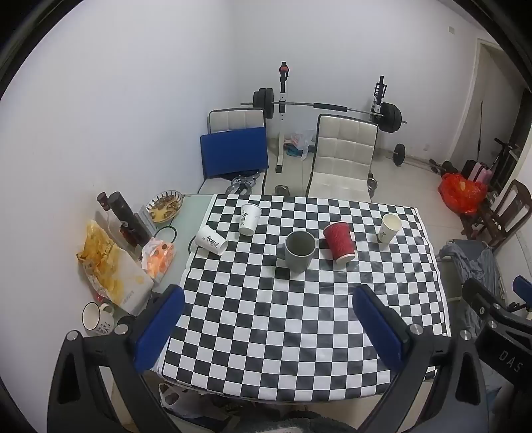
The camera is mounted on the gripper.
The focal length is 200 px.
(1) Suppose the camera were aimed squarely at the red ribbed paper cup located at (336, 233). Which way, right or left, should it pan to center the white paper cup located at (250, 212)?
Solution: Left.
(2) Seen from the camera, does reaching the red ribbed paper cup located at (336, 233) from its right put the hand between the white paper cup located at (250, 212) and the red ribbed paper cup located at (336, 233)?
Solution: No.
